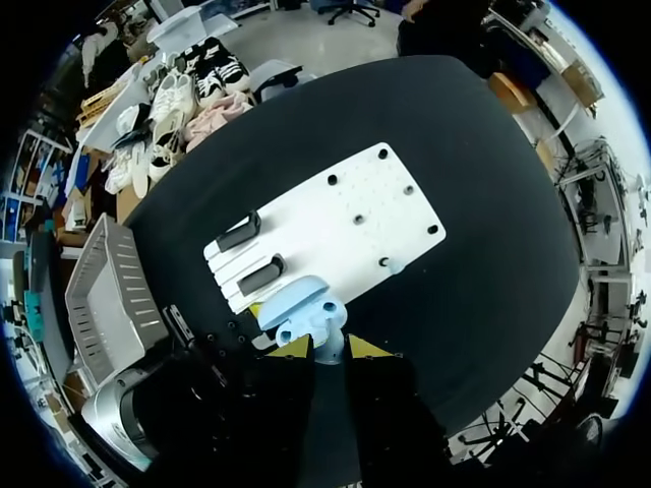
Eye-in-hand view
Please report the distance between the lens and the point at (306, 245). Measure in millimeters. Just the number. 261
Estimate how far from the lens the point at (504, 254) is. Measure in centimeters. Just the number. 26.6
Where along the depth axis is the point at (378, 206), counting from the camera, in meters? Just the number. 0.262
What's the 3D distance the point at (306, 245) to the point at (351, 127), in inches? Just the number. 7.4
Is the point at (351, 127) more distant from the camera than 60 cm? No.
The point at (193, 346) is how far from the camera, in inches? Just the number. 4.8
